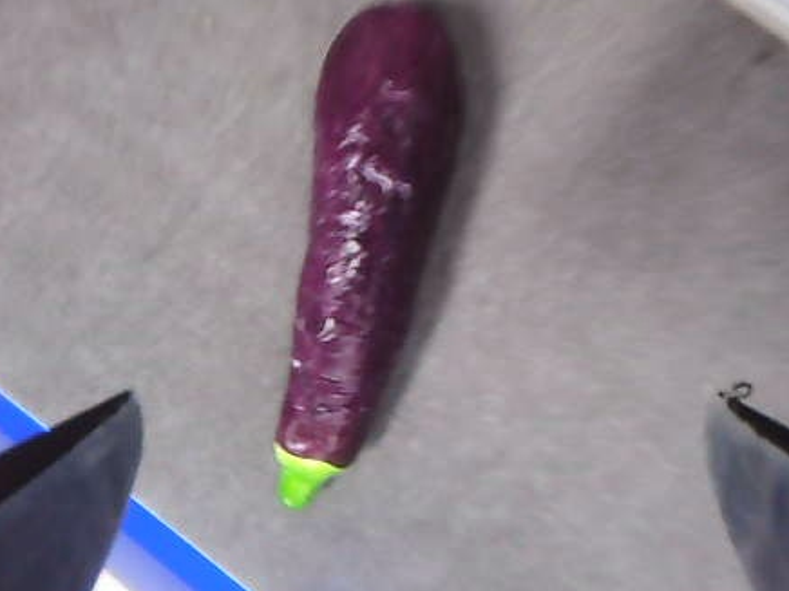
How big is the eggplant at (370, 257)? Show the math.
True size: about 14.8 cm
Opposite edges: (346, 468), (401, 3)
Size in pixels = sqrt((401 - 346)^2 + (468 - 3)^2) = 468 px
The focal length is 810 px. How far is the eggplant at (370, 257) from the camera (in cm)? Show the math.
Distance from the camera = focal length * true size / size in pixels = 810 * 14.8 / 468 = 25.6 cm
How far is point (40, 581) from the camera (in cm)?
9.1
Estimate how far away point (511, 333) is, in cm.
27.4
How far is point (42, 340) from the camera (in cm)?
29.6
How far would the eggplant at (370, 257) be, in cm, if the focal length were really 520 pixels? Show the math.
Distance from the camera = focal length * true size / size in pixels = 520 * 14.8 / 468 = 16.4 cm
